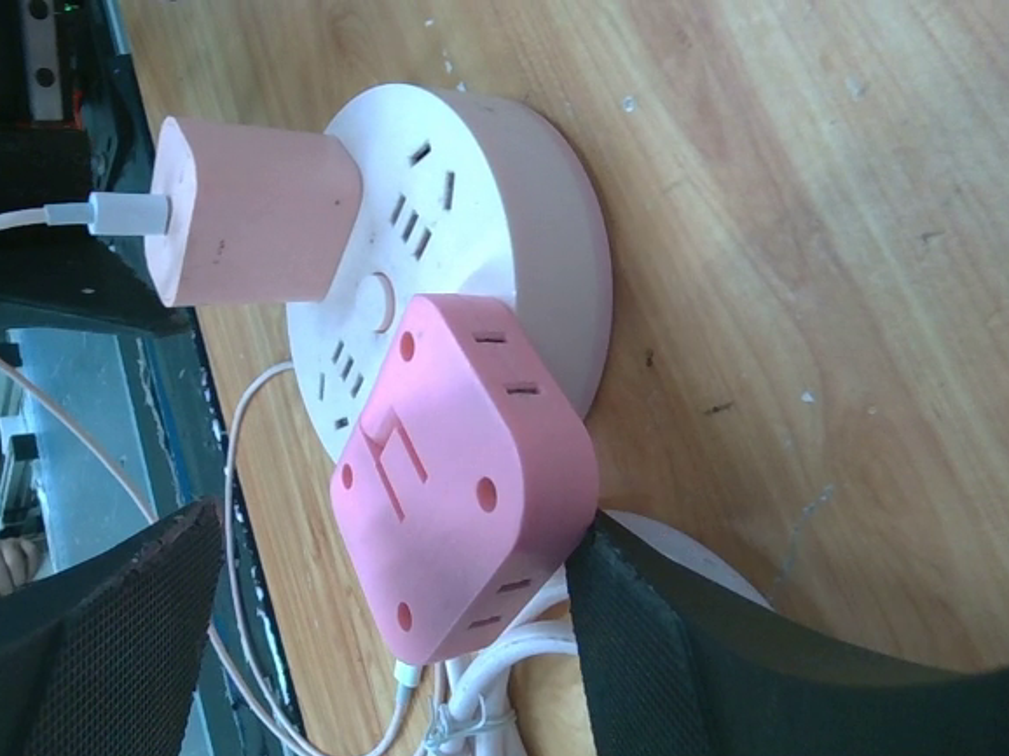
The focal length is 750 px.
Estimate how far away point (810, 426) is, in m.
0.130
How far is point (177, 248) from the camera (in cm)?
17.1
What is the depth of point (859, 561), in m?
0.125
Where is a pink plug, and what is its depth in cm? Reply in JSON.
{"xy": [466, 470], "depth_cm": 13.0}
